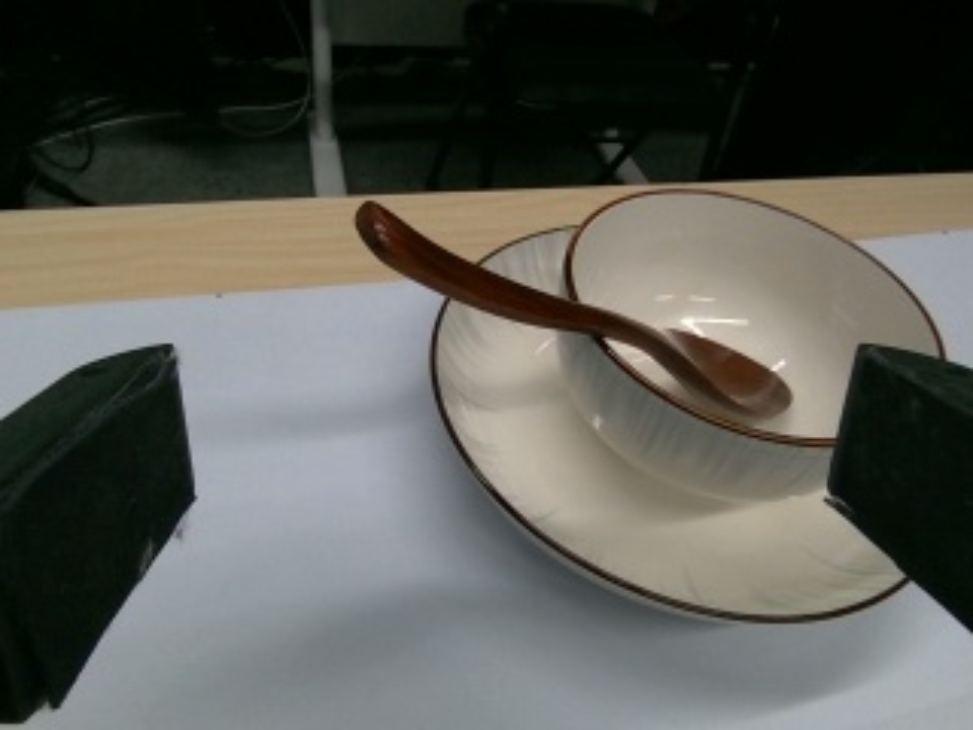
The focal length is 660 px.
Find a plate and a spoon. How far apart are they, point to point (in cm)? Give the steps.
Plate: pixel (767, 564), depth ≈ 20.9 cm
Spoon: pixel (713, 369), depth ≈ 22.3 cm
Difference in the image plane ≈ 6.3 cm
Depth difference = 22.3 - 20.9 = 1.4 cm
Total distance = √(difference in the image plane² + depth difference²) = √(6.3² + 1.4²) = 6.5 cm
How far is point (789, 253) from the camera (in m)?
0.234
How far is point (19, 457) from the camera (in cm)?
6.3
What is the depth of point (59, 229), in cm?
33.5
